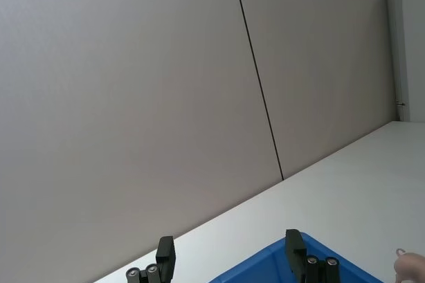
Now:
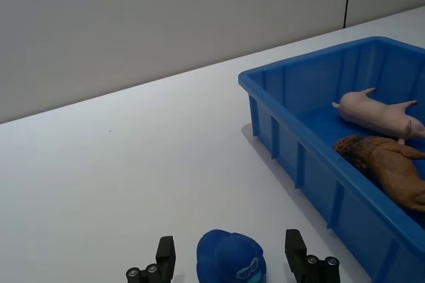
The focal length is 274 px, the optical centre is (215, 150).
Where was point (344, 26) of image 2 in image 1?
[282, 178]
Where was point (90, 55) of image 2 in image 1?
[50, 269]
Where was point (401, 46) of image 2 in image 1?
[317, 246]
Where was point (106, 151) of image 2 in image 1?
out of view
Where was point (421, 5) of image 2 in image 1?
[340, 146]
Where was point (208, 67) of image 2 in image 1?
hidden
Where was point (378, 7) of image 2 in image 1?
[306, 156]
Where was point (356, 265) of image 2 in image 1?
out of view
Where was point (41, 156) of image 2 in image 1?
out of view
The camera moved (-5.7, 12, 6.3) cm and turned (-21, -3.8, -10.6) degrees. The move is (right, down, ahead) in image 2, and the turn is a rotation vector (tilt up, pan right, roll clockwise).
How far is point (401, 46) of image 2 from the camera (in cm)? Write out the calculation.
Same point in image 1: (317, 246)
Lens distortion: small
With the camera's turn undone = (317, 246) rotated by (21, 3.8, 10.6) degrees = (321, 161)
Shift in y = 161 - 46 = 115 px
Pixels from centre = 161 - 150 = 11 px
Depth = (focal length * move down - pixels from centre * move ahead) / shift = (274 * 12 - 11 * 6.3) / 115 = (3288 - 69.3) / 115 = 3218.7 / 115 = 28.0 cm
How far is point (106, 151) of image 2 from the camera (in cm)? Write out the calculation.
Same point in image 1: out of view, so can't triangulate
Depth by eye ≈ 31.5 cm
